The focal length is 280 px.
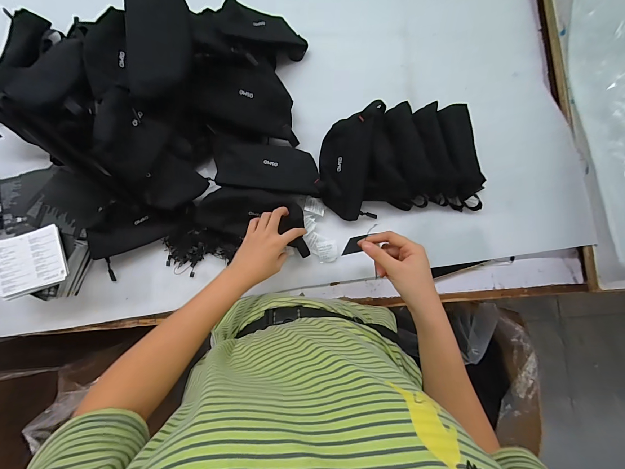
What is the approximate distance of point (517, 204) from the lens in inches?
23.81

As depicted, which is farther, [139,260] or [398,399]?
[139,260]

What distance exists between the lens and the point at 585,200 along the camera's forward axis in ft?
1.828

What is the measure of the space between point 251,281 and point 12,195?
478mm

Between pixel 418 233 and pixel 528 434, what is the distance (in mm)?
650

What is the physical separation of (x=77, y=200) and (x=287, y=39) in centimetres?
51.8

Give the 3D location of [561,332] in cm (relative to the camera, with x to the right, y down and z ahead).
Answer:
(115.5, 45.5, 129.1)

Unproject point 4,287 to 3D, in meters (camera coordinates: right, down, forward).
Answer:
(-0.490, 0.084, 0.442)

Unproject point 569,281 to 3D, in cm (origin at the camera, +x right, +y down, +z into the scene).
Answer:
(53.7, 9.7, 58.0)

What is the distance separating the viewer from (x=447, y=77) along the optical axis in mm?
657

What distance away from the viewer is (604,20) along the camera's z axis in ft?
1.802

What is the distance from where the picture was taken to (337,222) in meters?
0.564

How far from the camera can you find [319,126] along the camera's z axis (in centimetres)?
59.8

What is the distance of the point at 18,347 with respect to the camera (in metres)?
0.700

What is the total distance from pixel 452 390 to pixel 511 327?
20.00 inches

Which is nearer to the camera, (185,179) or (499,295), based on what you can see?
(185,179)

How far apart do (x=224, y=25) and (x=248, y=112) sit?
5.58 inches

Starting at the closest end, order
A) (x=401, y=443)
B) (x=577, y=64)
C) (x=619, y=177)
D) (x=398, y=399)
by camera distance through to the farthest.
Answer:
(x=401, y=443)
(x=398, y=399)
(x=619, y=177)
(x=577, y=64)

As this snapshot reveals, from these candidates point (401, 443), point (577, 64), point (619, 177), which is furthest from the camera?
point (577, 64)

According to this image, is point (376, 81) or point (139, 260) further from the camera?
point (376, 81)

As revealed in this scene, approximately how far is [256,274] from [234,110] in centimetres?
32.0

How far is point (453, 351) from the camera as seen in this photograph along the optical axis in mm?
343

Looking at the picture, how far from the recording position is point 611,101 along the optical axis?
54.1 cm
